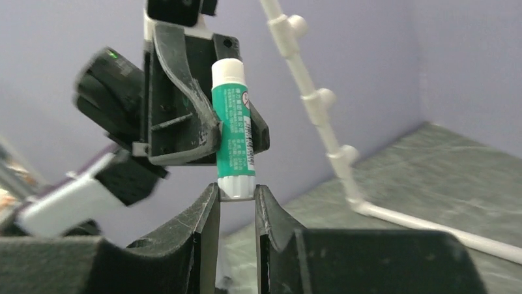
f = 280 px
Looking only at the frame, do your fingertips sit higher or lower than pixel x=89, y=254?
higher
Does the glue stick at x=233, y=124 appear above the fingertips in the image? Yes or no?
yes
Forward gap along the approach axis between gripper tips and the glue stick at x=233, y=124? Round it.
around 2 cm
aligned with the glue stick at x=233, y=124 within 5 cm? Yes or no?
yes
